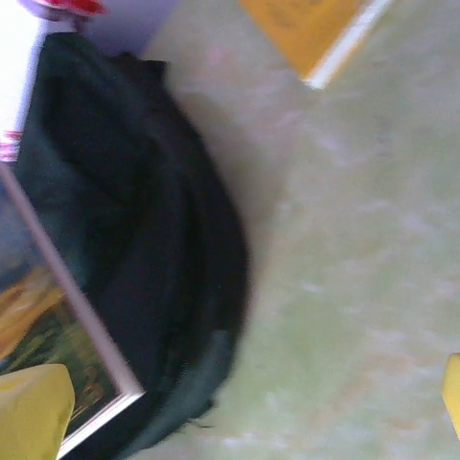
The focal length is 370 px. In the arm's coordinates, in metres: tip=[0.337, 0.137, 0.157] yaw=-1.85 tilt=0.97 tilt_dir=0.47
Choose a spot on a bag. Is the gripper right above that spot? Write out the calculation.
Bag: pixel (150, 259)
Going straight down, the gripper lands at: (451, 338)
Error right in the image ≈ -0.210 m
Error up in the image ≈ 0.061 m
Image right, in the arm's axes = (cos(yaw), sin(yaw)) = (cos(-1.85), sin(-1.85)) = (-0.276, -0.961)
Image up, in the arm's axes = (-sin(yaw), cos(yaw)) = (0.961, -0.276)
Move = error right · image right + error up · image up = -0.210 · (-0.276, -0.961) + 0.061 · (0.961, -0.276) = (0.117, 0.185) m
Target = tip + move = (0.337, 0.137) + (0.117, 0.185) = (0.454, 0.322) m
Length of the move = √(0.117² + 0.185²) = 0.219 m
Lined up (within 0.02 m)? 0.219 ≥ 0.02, so no
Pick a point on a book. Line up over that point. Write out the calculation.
Book: pixel (7, 316)
Going straight down, the gripper lands at: (451, 338)
Error right in the image ≈ -0.180 m
Error up in the image ≈ 0.016 m
Image right, in the arm's axes = (cos(yaw), sin(yaw)) = (cos(-1.85), sin(-1.85)) = (-0.276, -0.961)
Image up, in the arm's axes = (-sin(yaw), cos(yaw)) = (0.961, -0.276)
Move = error right · image right + error up · image up = -0.180 · (-0.276, -0.961) + 0.016 · (0.961, -0.276) = (0.065, 0.169) m
Target = tip + move = (0.337, 0.137) + (0.065, 0.169) = (0.402, 0.306) m
Length of the move = √(0.065² + 0.169²) = 0.181 m
Lined up already (within 0.02 m)? 0.181 ≥ 0.02, so no
